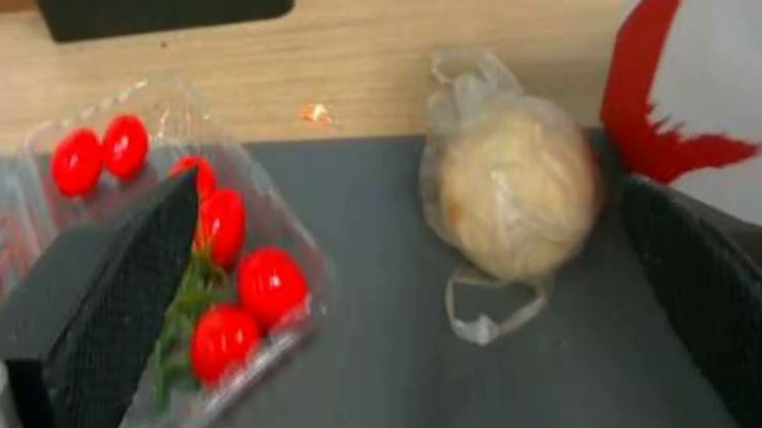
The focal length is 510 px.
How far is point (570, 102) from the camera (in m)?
0.343
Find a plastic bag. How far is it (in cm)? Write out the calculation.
Location: (510, 187)
Endpoints: (421, 198), (600, 198)
Size in the image = 600 - 421 = 179 px
Actual size ≈ 8.8 cm
Depth = focal length × actual size / size in the image = 510 × 8.8 / 179 = 25.1 cm
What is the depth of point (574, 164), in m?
0.238
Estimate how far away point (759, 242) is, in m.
0.088
